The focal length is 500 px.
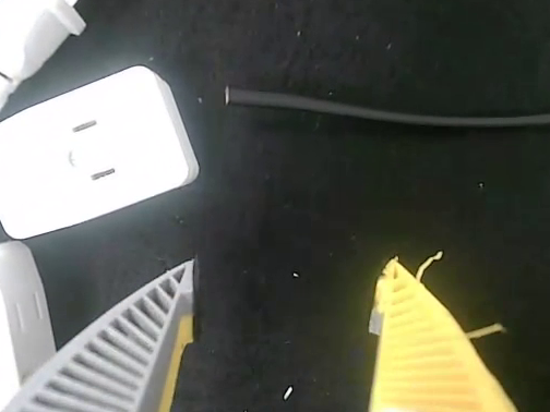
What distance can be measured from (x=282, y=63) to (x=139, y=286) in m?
0.076

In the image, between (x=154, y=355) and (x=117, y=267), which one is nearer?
(x=154, y=355)

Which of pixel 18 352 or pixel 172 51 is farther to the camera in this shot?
pixel 172 51

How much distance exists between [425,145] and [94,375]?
4.26 inches

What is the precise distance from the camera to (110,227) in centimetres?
14.0

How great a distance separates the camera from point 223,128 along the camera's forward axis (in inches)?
5.58

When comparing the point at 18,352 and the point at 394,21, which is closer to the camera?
the point at 18,352

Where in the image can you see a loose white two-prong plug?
(30, 23)

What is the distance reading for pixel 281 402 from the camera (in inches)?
5.83

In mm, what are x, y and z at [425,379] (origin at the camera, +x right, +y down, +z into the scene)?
(27, 31, 90)

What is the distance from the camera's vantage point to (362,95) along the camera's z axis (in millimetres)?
145

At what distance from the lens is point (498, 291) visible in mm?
152

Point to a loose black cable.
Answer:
(413, 117)

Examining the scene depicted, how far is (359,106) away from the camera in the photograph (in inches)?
5.71

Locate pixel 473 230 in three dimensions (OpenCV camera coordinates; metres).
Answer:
(0.058, 0.007, 0.150)

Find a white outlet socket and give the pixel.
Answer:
(79, 149)

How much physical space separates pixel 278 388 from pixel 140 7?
117 millimetres

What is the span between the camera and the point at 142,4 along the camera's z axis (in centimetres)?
13.8

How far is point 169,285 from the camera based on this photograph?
0.380 ft
